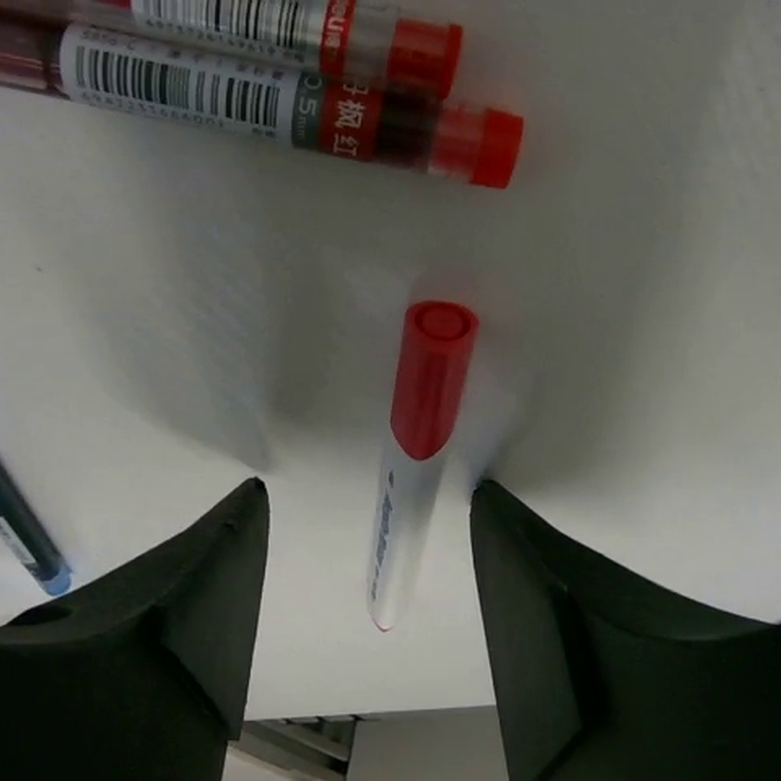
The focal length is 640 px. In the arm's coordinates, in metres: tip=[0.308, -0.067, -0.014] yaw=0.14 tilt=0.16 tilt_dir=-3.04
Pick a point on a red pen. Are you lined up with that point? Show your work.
Red pen: pixel (96, 65)
Going straight down, the gripper lands at: (372, 476)
Gap right in the picture: about -0.033 m
Gap up in the picture: about 0.094 m
Picture right, in the arm's axes = (cos(yaw), sin(yaw)) = (cos(0.14), sin(0.14)) = (0.990, 0.140)
Picture up, in the arm's axes = (-sin(yaw), cos(yaw)) = (-0.140, 0.990)
Move = gap right * picture right + gap up * picture up = -0.033 * (0.990, 0.140) + 0.094 * (-0.140, 0.990) = (-0.046, 0.088) m
Goal = tip + move = (0.308, -0.067) + (-0.046, 0.088) = (0.262, 0.021) m
Distance to move = sqrt((-0.046)^2 + 0.088^2) = 0.099 m
Lined up (within 0.02 m)? 0.099 >= 0.02, so no
